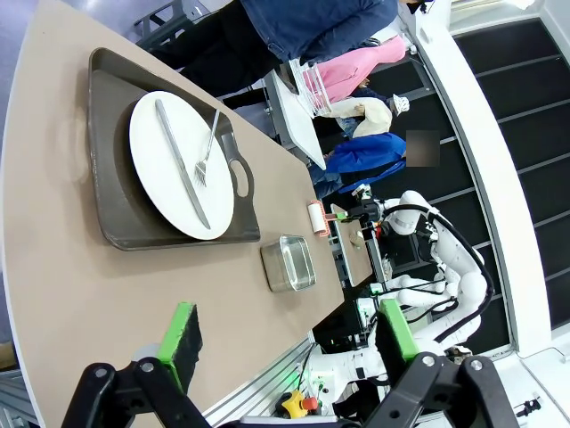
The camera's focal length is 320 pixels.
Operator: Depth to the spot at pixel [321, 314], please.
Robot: The spot at pixel [321, 314] sits about 95.7 cm away.
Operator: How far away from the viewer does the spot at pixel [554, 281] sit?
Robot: It's roughly 352.4 cm from the lens.
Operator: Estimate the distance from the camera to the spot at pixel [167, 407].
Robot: Approximately 8.9 cm.
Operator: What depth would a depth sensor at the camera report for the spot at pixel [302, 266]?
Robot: Its depth is about 82.7 cm.
